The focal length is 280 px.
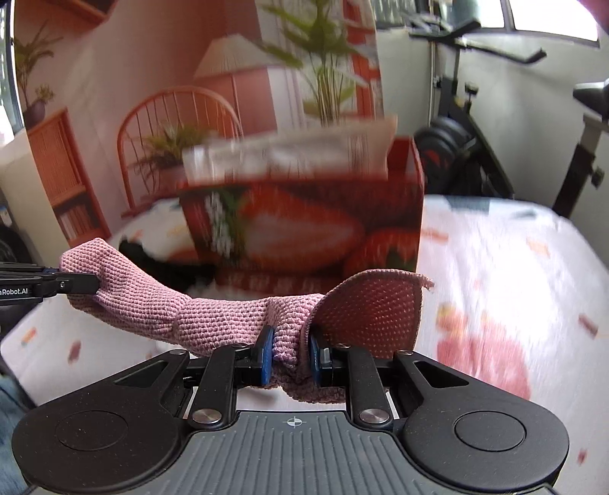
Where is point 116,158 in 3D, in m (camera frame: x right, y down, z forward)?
(-0.570, -0.351, 0.749)

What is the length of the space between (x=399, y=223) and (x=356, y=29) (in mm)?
849

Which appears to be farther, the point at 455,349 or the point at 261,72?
the point at 261,72

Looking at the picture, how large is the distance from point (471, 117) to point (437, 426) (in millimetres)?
1100

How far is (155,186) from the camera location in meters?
0.84

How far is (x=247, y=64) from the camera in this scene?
27.47 inches

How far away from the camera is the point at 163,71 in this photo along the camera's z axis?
0.64 metres

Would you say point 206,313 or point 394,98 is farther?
point 394,98

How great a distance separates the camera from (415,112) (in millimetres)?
1185

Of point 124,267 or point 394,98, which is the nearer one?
point 124,267

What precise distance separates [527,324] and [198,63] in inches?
37.97

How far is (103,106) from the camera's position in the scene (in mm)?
640

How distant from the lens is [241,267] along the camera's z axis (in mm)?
403

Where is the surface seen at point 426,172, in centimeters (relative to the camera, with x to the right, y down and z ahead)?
(58.9, -41.5, 110.0)

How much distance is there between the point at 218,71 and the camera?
27.20 inches

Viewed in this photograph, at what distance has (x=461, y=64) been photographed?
0.88 metres

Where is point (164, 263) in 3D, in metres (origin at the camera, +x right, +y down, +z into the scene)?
(-0.186, -0.005, 0.386)

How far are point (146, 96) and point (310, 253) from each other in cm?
76.2

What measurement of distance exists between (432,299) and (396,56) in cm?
132.2

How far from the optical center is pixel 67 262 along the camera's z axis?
186 millimetres

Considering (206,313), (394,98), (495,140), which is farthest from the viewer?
(394,98)

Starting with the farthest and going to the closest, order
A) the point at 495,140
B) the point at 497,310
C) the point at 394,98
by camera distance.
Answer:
the point at 394,98
the point at 495,140
the point at 497,310

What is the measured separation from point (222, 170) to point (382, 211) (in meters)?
0.23
